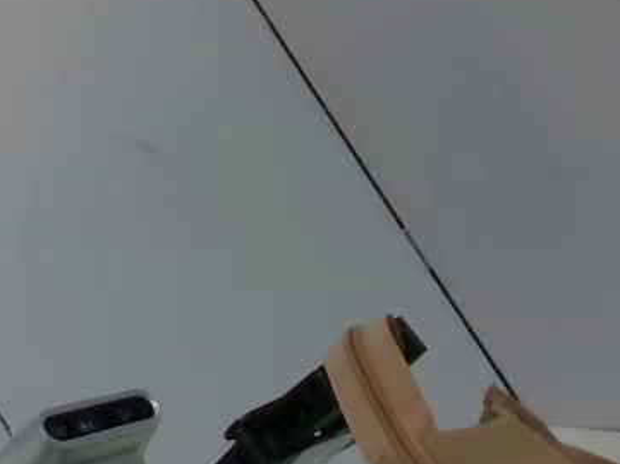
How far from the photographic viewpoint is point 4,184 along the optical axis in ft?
2.897

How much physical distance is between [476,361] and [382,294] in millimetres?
116

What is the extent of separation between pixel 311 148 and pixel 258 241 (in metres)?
0.104

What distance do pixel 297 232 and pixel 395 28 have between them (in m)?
0.222

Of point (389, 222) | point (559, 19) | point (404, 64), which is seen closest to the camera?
point (559, 19)

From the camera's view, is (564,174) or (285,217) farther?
(285,217)

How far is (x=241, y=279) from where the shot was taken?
94.9 centimetres

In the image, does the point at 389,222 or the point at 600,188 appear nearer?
the point at 600,188

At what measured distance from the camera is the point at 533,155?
791mm

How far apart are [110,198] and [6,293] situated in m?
0.124

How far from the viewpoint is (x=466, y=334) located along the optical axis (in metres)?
1.019

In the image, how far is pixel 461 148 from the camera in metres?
0.862

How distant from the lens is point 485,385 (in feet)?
3.340

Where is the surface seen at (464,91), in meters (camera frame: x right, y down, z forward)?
(0.118, -0.107, 0.815)

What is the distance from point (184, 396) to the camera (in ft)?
3.013

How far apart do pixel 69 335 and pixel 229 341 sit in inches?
5.69

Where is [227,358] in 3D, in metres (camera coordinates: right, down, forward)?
(-0.075, 0.115, 0.936)

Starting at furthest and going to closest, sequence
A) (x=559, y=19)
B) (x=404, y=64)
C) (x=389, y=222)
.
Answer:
(x=389, y=222) > (x=404, y=64) > (x=559, y=19)

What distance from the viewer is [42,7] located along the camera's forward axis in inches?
35.86

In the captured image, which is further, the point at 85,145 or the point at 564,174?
the point at 85,145

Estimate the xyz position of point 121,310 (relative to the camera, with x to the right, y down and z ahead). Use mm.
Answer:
(-167, 69, 907)

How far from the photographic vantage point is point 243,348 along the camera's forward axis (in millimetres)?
942

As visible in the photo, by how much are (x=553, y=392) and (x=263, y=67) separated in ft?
1.304
